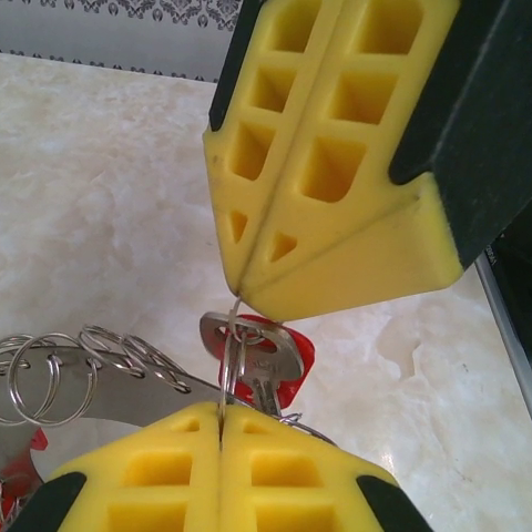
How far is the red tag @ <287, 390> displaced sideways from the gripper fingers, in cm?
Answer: 2 to the right
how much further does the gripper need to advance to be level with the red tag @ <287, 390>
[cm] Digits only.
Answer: 2
